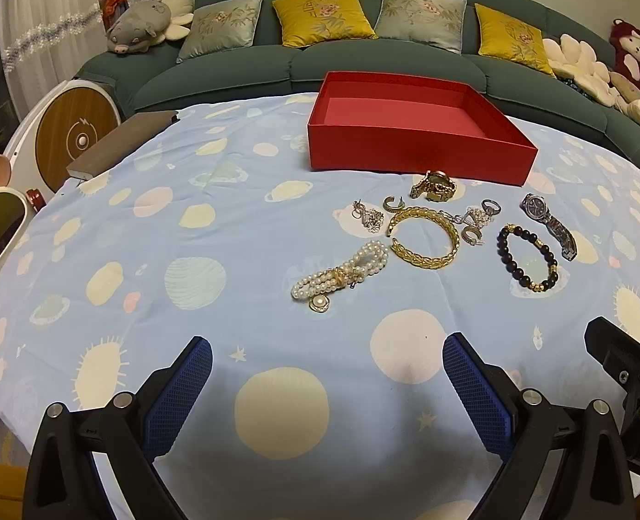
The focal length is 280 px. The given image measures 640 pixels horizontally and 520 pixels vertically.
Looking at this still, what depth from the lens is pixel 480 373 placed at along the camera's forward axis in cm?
7.8

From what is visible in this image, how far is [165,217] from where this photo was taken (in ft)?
0.811

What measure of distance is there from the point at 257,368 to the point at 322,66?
979 millimetres

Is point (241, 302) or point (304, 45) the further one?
point (304, 45)

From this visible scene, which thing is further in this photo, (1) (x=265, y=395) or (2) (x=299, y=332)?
(2) (x=299, y=332)

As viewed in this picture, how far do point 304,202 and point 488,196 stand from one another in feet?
0.597

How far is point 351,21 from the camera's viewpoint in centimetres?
93.4

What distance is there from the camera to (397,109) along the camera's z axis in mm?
386

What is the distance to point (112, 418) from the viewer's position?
0.055 meters

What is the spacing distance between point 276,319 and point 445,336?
0.345 ft

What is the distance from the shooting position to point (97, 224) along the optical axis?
0.255 metres

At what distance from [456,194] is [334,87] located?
0.293 meters

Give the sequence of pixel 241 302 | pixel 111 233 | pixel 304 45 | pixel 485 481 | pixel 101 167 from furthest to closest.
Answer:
pixel 304 45
pixel 101 167
pixel 111 233
pixel 241 302
pixel 485 481

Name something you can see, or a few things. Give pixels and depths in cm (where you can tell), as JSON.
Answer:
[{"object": "pearl bracelet", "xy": [341, 273]}, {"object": "planet-print tablecloth", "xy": [180, 208], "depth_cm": 25.3}, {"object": "gold bangle", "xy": [427, 238]}, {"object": "empty red box", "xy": [420, 135], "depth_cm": 23.2}]

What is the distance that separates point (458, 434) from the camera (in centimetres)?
11.9

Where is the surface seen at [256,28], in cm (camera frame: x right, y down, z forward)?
(-32.9, -114.9, 104.9)

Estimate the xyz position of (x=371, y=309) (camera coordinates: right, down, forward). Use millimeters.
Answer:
(32, 31, 176)

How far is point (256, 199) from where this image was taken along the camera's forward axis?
25.4 centimetres
